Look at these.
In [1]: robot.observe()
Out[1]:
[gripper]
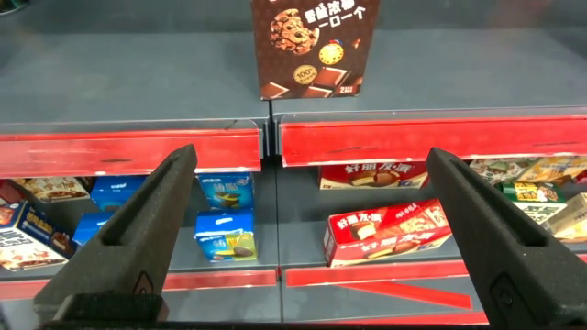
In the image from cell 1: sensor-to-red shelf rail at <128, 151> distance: 26.4 centimeters
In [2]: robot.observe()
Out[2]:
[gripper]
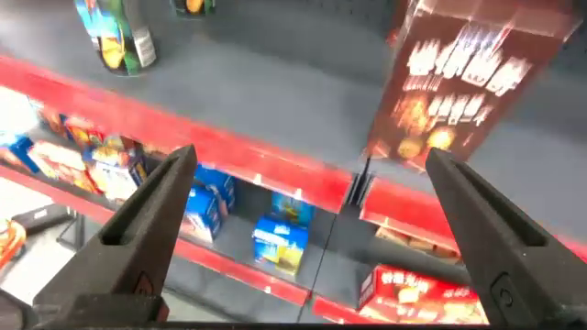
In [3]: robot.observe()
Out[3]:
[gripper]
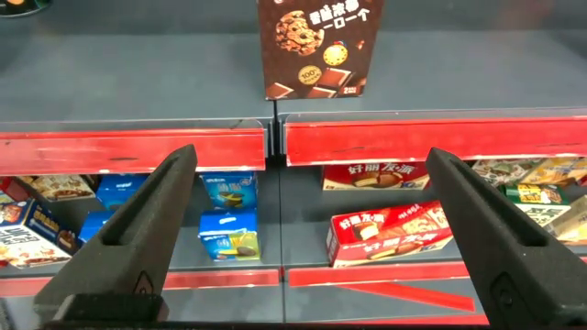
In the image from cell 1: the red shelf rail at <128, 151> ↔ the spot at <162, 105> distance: 5.1 centimeters
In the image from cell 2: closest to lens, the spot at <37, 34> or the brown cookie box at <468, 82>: The brown cookie box at <468, 82>
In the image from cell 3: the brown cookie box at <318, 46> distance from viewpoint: 24.9 centimeters
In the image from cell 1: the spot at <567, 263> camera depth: 7.2 centimeters
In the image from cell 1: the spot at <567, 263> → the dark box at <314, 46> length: 21.8 centimeters
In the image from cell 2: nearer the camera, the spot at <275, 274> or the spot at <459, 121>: The spot at <459, 121>
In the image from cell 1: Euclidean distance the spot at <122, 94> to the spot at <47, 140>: 7.1 centimeters
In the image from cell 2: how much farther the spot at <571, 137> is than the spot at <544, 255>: 27.3 centimeters
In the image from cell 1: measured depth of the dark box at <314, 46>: 24.6 centimeters
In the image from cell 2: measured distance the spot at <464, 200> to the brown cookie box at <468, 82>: 16.8 centimeters
